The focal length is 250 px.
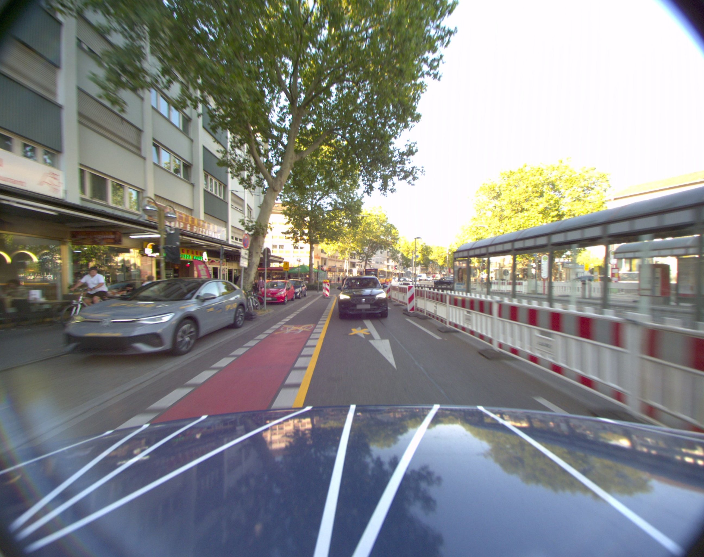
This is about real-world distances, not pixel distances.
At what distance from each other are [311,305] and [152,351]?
36.4 feet

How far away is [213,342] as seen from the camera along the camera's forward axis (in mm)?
6704

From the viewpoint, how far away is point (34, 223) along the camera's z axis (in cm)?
763

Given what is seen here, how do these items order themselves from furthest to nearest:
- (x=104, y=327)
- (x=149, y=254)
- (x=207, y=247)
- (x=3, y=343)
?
(x=207, y=247) > (x=149, y=254) > (x=3, y=343) > (x=104, y=327)

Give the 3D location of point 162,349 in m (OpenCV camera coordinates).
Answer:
(-3.52, 1.25, 4.57)

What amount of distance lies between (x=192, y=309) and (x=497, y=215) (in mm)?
48206

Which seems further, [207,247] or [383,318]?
[207,247]

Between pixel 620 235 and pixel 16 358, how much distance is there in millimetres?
12509

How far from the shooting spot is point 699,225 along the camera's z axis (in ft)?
12.9

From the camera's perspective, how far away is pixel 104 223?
25.7ft

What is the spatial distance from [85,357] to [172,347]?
1.29m

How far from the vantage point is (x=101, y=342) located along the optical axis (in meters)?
4.29

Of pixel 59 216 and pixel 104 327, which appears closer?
pixel 104 327

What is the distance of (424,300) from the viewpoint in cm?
897

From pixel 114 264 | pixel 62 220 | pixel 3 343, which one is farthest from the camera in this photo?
pixel 114 264

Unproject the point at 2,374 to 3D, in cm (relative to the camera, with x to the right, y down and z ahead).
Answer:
(-608, 161, 429)

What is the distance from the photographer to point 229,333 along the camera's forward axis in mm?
7816

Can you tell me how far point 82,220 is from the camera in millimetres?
7197

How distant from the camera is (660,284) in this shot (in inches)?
460

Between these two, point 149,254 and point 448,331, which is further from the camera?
point 149,254

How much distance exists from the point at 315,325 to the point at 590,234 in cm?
799

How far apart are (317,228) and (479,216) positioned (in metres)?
34.7

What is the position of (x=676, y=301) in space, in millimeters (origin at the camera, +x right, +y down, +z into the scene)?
(15128, 950, 11572)
